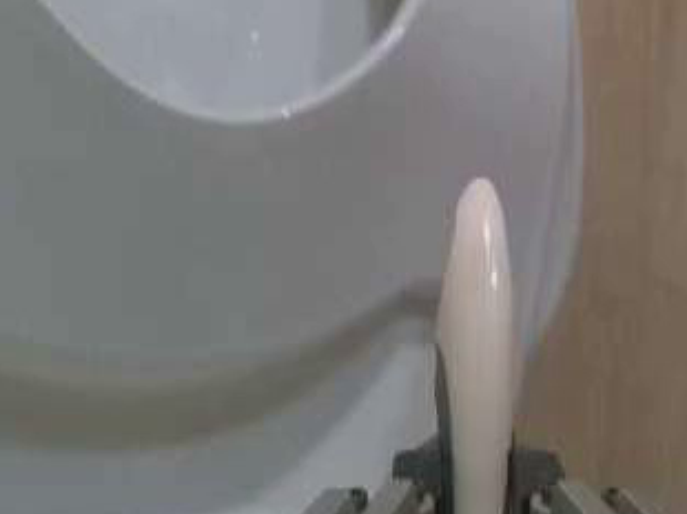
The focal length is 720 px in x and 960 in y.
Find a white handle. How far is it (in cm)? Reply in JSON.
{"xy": [477, 304], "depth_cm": 18.0}
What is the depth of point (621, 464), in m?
0.627
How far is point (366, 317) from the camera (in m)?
0.292
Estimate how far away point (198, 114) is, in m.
0.226
